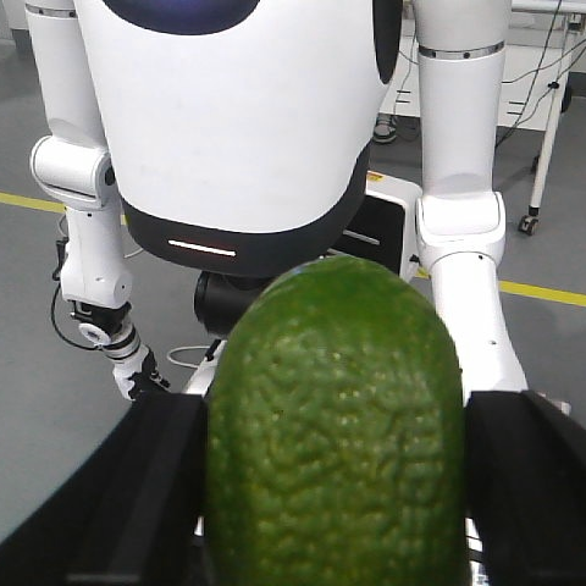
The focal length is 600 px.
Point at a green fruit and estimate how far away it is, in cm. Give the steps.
Location: (335, 442)
Opposite edges: (209, 421), (463, 421)
Apparent size = 463 - 209 = 254 px
Real size ~ 4.4 cm
Depth = focal length * real size / apparent size = 600 * 4.4 / 254 = 10.4 cm
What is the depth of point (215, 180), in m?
0.590
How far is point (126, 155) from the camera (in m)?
0.621
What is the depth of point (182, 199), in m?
0.614
